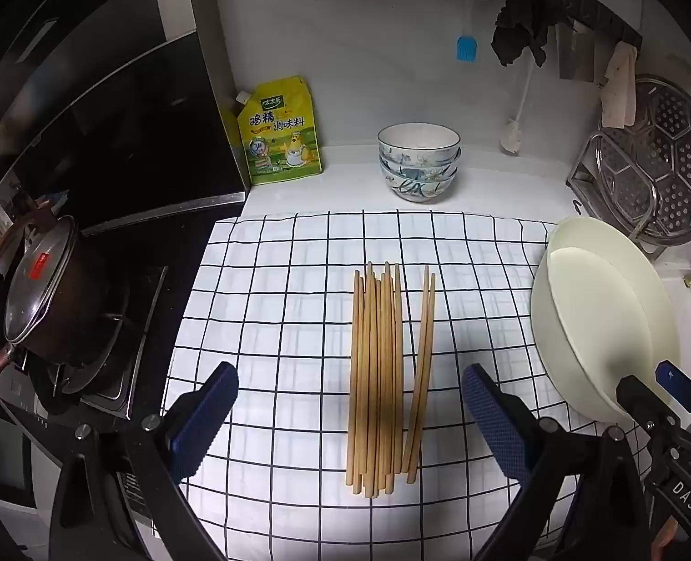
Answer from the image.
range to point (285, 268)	13.7 in
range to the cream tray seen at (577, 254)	12.4 in
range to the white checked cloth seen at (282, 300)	12.8 in
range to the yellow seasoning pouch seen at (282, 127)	15.8 in
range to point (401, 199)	16.5 in
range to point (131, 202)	16.5 in
